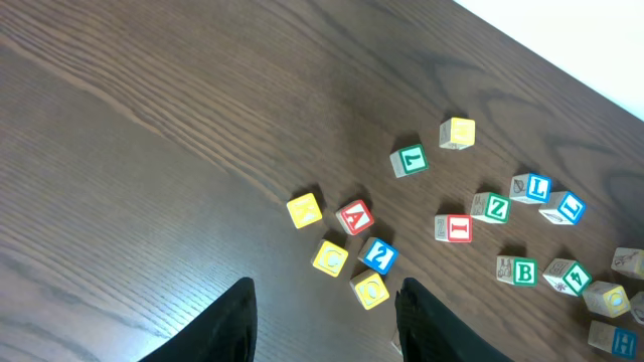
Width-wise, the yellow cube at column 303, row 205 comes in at 3.1 cm.
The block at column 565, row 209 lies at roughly 39.1 cm from the camera.
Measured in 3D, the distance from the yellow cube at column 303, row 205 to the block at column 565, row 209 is 31.5 cm.
